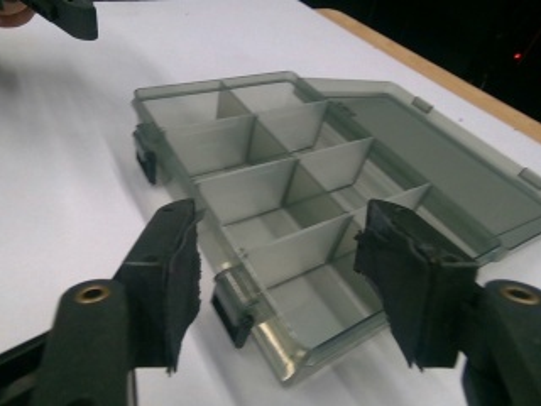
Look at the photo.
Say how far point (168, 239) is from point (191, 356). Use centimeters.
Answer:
10.9
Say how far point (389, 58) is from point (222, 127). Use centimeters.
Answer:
32.3
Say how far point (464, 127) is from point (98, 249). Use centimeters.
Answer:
34.2
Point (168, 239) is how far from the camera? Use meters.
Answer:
0.075
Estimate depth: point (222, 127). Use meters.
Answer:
0.233
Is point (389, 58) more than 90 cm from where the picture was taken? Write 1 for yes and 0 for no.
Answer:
0
